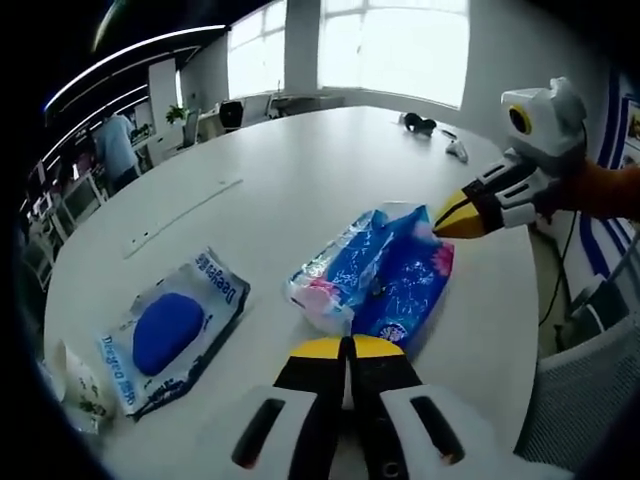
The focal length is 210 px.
Order the point at [206, 90] and the point at [201, 203] by distance to the camera: which is closest? Tell me briefly.
Looks like the point at [201, 203].
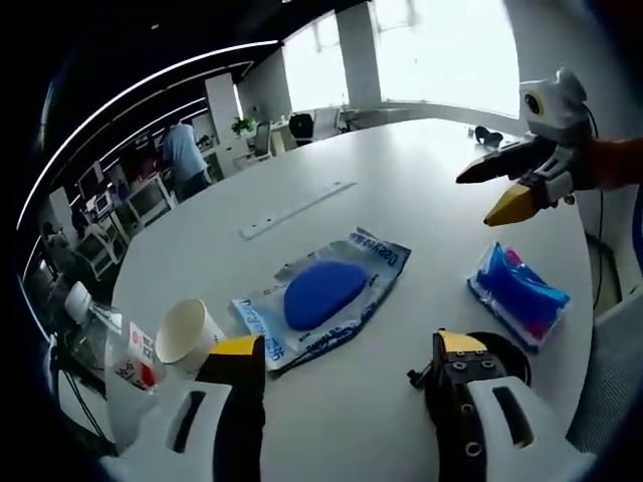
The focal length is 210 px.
Order the point at [325, 99] and the white power strip at [296, 208] by distance to the camera: which is closest? Tell me briefly.
Looks like the white power strip at [296, 208].
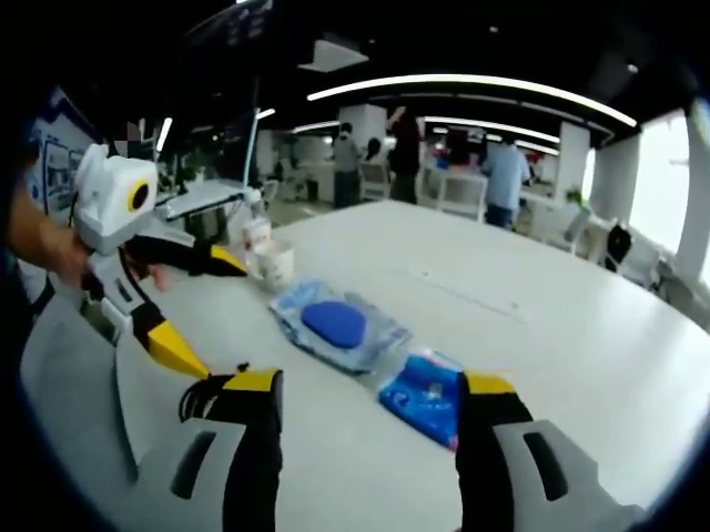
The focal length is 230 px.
Order the blue packet at [422, 394] and the wipes pack at [338, 330] by distance to the camera: which is closest? Tell me briefly.
Looks like the blue packet.
